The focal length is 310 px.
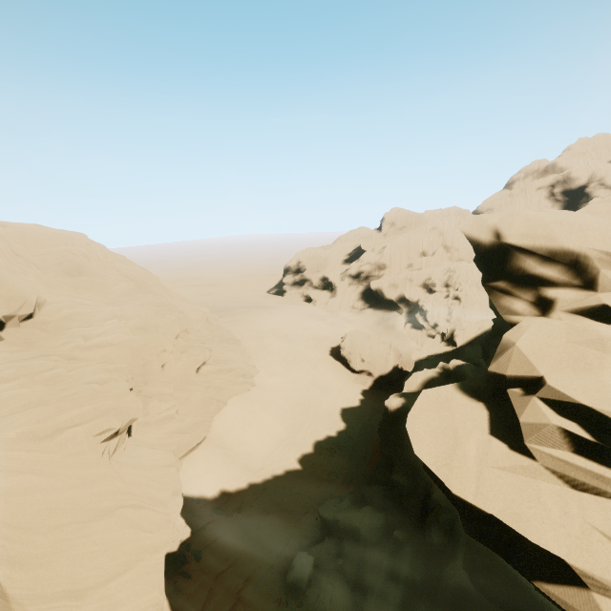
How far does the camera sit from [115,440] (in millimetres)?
15797

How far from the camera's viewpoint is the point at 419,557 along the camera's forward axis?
16.0 metres

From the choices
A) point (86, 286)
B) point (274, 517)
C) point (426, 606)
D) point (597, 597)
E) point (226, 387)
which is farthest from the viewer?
point (226, 387)

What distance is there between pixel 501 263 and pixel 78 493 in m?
16.5

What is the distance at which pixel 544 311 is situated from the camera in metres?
5.89

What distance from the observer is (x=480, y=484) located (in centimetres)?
437

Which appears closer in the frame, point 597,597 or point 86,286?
point 597,597

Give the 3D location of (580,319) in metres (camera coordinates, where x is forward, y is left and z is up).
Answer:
(5.26, -4.74, -0.24)

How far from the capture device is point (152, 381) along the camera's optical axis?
24203 mm

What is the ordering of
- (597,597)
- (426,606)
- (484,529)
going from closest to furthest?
(597,597)
(484,529)
(426,606)

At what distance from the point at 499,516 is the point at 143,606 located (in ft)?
41.3

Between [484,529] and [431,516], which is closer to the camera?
[484,529]

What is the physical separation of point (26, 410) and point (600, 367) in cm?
1897

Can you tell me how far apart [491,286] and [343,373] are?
39647 millimetres

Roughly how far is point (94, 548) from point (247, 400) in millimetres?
22470

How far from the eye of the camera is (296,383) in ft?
133

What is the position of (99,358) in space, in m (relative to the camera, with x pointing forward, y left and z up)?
(20.62, 13.89, -3.58)

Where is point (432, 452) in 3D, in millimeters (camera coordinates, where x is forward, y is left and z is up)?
(4809, -2006, -2322)

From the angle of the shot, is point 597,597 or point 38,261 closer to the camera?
point 597,597

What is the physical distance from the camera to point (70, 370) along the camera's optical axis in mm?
17016

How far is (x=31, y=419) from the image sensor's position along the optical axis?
1285 centimetres

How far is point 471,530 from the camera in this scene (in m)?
4.40

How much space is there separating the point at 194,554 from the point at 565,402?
20914mm
